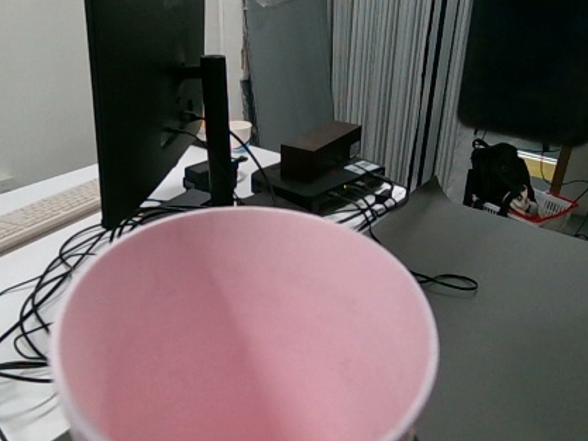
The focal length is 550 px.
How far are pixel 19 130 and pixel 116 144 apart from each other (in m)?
1.82

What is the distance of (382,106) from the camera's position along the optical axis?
2488 millimetres

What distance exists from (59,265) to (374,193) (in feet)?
2.11

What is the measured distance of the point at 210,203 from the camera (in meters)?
1.00

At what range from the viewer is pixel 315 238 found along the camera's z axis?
13.1 centimetres

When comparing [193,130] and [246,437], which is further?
[193,130]

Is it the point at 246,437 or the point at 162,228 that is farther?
the point at 246,437

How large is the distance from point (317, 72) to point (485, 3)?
248.8cm

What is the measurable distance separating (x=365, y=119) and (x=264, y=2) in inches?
28.79

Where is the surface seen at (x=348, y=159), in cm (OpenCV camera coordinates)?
(12.7, -13.9, 126.8)

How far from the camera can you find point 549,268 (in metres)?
0.94

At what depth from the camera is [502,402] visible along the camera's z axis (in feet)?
2.15

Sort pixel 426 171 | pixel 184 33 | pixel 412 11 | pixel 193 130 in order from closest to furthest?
pixel 184 33 → pixel 193 130 → pixel 426 171 → pixel 412 11

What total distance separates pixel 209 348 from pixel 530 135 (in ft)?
0.37

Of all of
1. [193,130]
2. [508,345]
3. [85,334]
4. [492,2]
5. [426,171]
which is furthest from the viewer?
[426,171]

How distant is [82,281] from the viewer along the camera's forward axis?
0.11 m

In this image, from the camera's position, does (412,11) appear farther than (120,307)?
Yes

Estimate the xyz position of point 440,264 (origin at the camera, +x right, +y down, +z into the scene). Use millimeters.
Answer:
(254, 76, 949)

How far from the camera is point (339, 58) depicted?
8.363ft

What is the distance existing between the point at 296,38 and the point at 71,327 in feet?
7.86

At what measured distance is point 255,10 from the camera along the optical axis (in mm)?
2100

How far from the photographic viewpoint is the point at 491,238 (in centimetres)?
103.8

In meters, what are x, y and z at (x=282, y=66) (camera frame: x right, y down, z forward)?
(-0.048, -0.647, 2.317)
